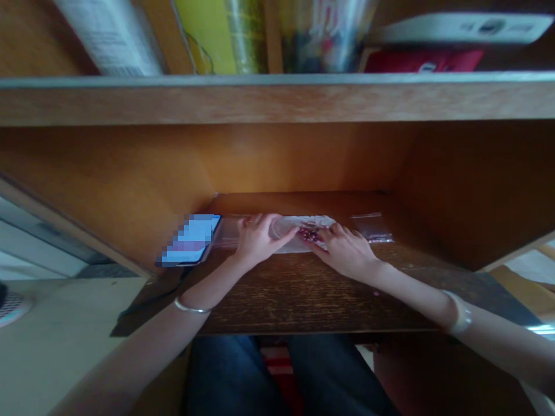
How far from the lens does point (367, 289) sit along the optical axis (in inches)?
11.49

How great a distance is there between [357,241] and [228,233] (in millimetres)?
275

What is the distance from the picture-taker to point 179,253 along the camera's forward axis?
0.352 metres

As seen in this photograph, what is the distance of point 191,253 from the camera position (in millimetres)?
349

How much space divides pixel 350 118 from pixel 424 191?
1.694 feet

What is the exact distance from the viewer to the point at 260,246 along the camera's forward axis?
0.312 metres

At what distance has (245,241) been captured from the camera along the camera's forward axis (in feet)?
1.061

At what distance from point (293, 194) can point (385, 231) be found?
0.300 metres

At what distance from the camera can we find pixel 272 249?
322 mm

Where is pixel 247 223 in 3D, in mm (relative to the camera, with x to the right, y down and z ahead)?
(-56, 41, 357)

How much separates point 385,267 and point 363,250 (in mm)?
41

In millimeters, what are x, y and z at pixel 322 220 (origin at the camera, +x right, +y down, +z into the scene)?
(112, 43, 455)

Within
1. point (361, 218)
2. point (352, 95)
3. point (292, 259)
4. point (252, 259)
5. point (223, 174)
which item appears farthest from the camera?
point (223, 174)

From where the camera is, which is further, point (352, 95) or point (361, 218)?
point (361, 218)

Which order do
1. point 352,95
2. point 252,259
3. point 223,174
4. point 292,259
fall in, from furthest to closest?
point 223,174, point 292,259, point 252,259, point 352,95

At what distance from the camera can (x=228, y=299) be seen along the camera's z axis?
30.4 centimetres

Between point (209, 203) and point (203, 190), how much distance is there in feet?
0.176

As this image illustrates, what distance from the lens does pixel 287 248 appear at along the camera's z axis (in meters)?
0.381

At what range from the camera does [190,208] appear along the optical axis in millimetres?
468

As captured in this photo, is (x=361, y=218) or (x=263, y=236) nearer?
(x=263, y=236)

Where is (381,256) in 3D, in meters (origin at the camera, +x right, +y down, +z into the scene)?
(0.208, 0.128, 0.353)

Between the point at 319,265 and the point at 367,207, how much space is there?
29.0cm
